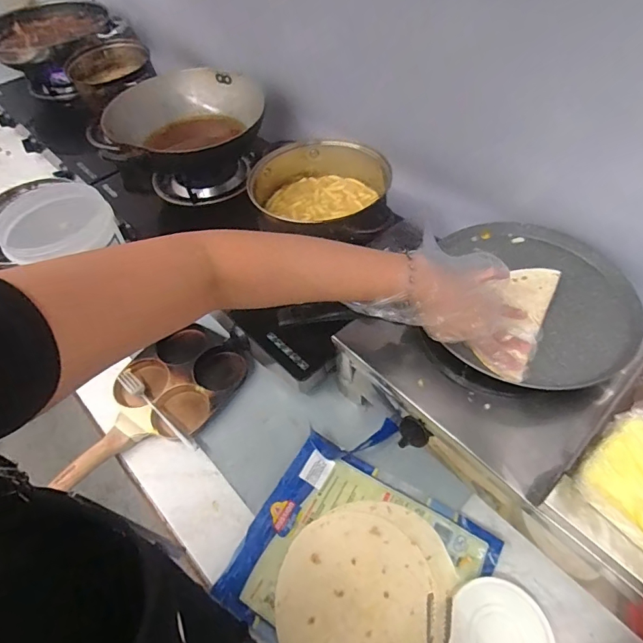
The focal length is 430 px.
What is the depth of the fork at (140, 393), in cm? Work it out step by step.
Edges: (119, 373), (194, 449)
Actual size ≈ 17.0 cm
Apparent size = √((194 - 119)² + (449 - 373)²) = 107 px
Depth = focal length × actual size / apparent size = 430 × 17.0 / 107 = 68.3 cm
